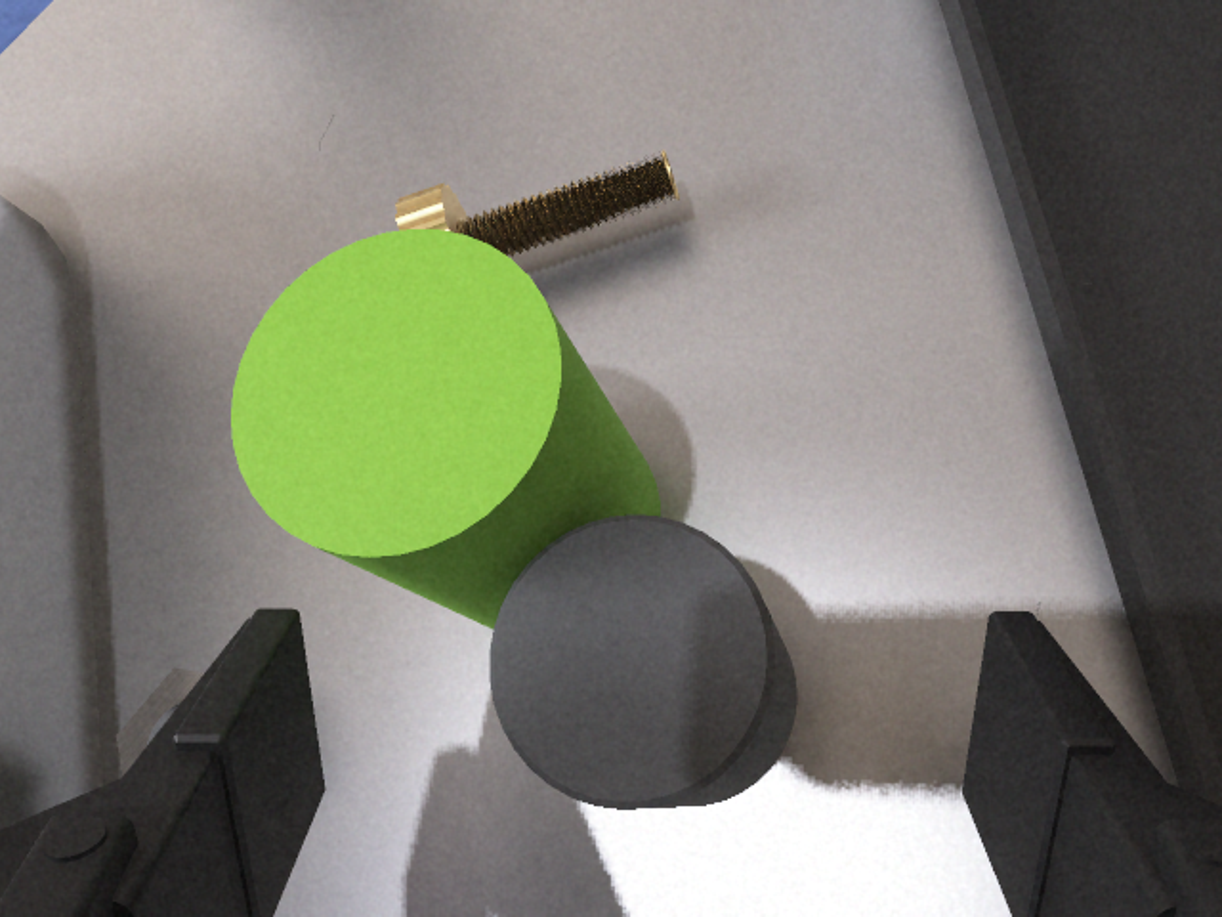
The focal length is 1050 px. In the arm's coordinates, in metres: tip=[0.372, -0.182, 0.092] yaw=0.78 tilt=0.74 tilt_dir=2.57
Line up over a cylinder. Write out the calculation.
Cylinder: pixel (642, 667)
Spot straight below the gripper: (653, 708)
Error right in the picture ≈ -0.001 m
Error up in the picture ≈ 0.005 m
Picture right, in the arm's axes = (cos(yaw), sin(yaw)) = (cos(0.78), sin(0.78)) = (0.711, 0.703)
Picture up, in the arm's axes = (-sin(yaw), cos(yaw)) = (-0.703, 0.711)
Move = error right × picture right + error up × picture up = -0.001 × (0.711, 0.703) + 0.005 × (-0.703, 0.711) = (-0.004, 0.003) m
Goal = tip + move = (0.372, -0.182) + (-0.004, 0.003) = (0.368, -0.179) m
Length of the move = √((-0.004)² + 0.003²) = 0.005 m
Lined up before the move (within 0.02 m)? 0.005 < 0.02, so yes
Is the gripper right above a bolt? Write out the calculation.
Bolt: pixel (545, 211)
Spot straight below the gripper: (653, 708)
Error right in the picture ≈ -0.027 m
Error up in the picture ≈ 0.092 m
Picture right, in the arm's axes = (cos(yaw), sin(yaw)) = (cos(0.78), sin(0.78)) = (0.711, 0.703)
Picture up, in the arm's axes = (-sin(yaw), cos(yaw)) = (-0.703, 0.711)
Move = error right × picture right + error up × picture up = -0.027 × (0.711, 0.703) + 0.092 × (-0.703, 0.711) = (-0.084, 0.046) m
Goal = tip + move = (0.372, -0.182) + (-0.084, 0.046) = (0.288, -0.136) m
Length of the move = √((-0.084)² + 0.046²) = 0.096 m
Lined up (within 0.02 m)? 0.096 ≥ 0.02, so no
